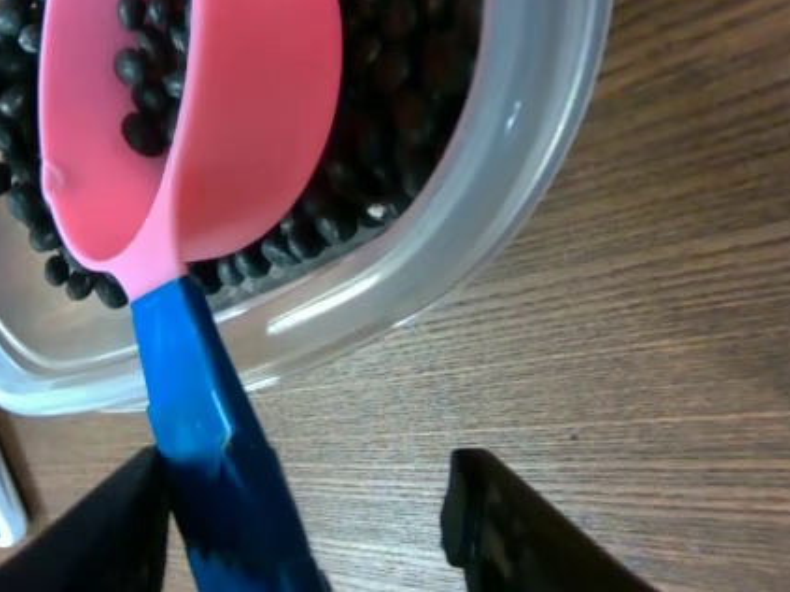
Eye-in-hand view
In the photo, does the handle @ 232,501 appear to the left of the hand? Yep.
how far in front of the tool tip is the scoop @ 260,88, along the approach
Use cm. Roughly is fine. 2 cm.
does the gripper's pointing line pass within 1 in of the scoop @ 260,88 Nope.
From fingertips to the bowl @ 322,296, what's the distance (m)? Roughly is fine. 0.03 m.
